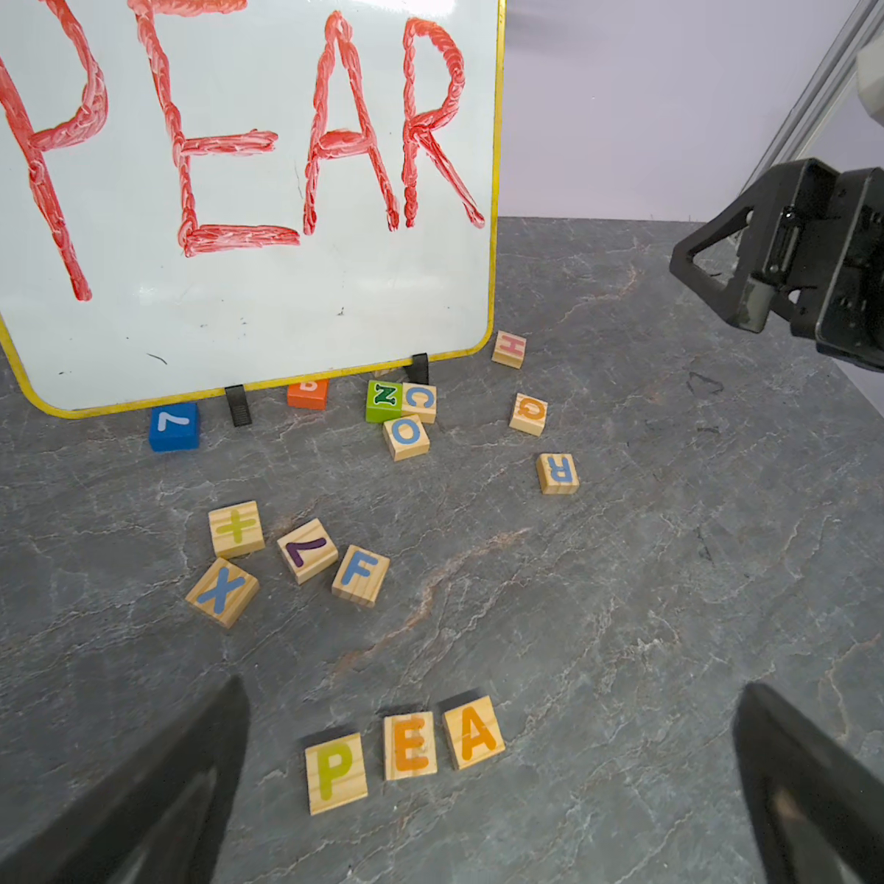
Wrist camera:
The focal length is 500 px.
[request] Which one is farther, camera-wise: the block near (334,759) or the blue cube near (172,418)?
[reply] blue cube
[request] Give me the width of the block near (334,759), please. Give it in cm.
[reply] 3.0
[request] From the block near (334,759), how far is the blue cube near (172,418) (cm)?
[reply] 25.0
